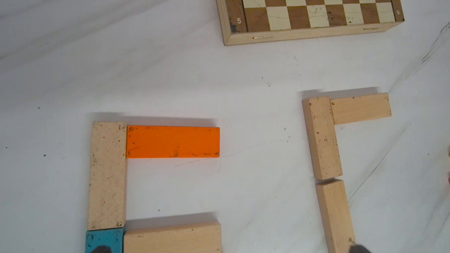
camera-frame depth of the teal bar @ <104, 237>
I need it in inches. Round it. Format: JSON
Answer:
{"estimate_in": 8}
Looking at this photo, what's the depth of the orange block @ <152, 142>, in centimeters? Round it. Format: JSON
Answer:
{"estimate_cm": 23}
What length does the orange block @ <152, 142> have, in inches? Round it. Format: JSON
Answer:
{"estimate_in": 3}
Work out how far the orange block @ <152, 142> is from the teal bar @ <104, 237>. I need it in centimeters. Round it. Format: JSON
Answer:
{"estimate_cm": 9}
